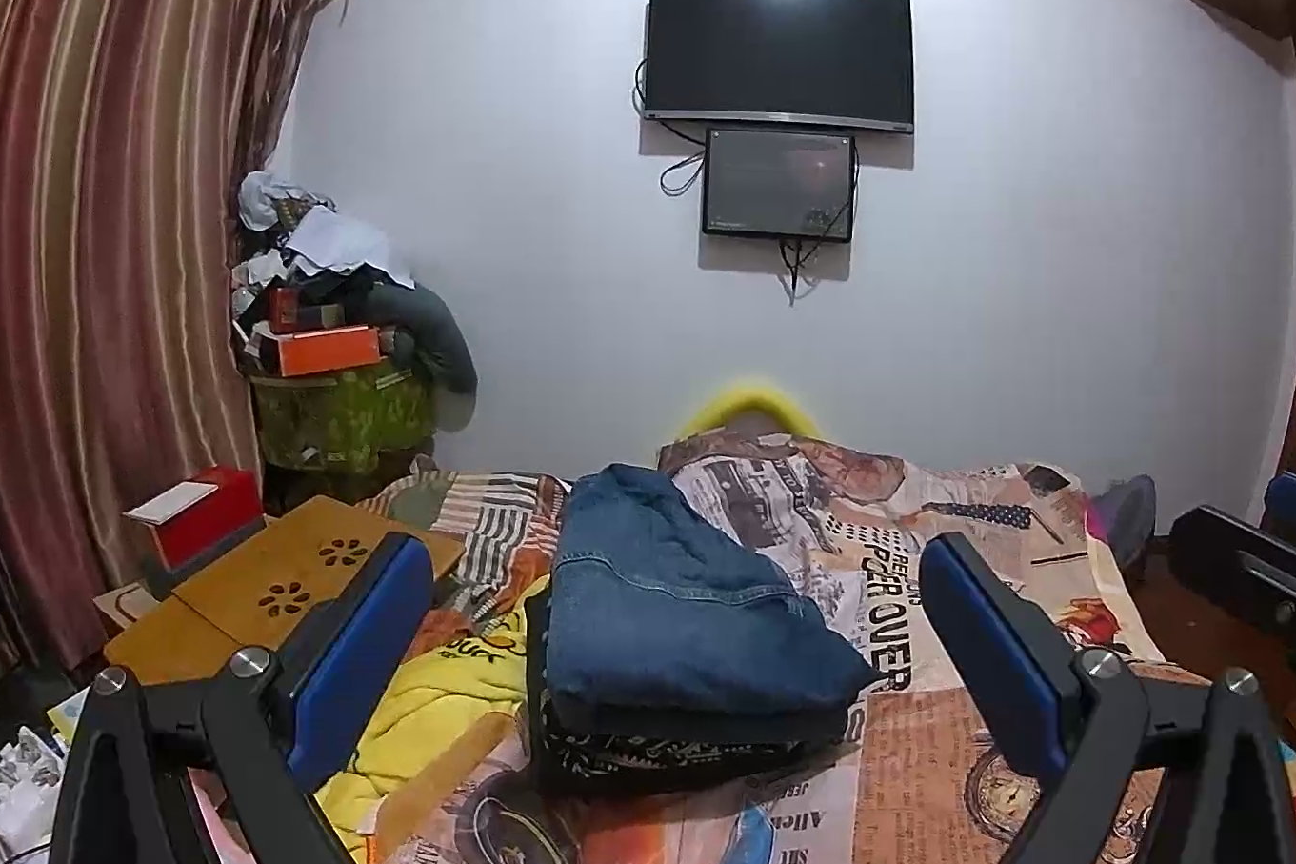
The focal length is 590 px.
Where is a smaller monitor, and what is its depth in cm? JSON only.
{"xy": [780, 185], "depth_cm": 144.1}
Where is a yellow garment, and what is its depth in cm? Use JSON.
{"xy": [447, 702], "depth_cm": 42.0}
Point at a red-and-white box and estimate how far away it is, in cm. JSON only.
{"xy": [199, 526], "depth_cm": 73.7}
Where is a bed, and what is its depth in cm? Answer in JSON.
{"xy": [961, 788], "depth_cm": 33.0}
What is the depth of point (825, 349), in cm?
159.2
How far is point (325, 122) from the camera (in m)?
1.67
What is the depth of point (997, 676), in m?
0.08
